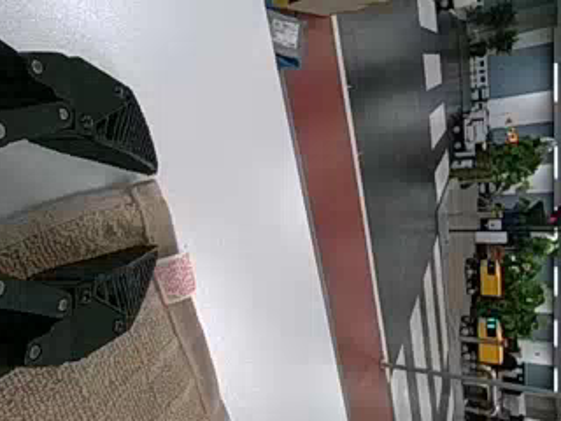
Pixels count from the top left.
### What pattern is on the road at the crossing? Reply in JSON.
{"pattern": "white stripes"}

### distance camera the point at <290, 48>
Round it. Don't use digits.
Six feet

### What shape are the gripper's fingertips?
The fingertips are tapered, narrowing towards their ends.

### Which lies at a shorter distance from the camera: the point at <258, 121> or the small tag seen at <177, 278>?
The small tag seen at <177, 278>

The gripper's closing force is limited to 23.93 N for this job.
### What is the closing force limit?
The closing force limit is 23.93 N.

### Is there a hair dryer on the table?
No, there isn't one.

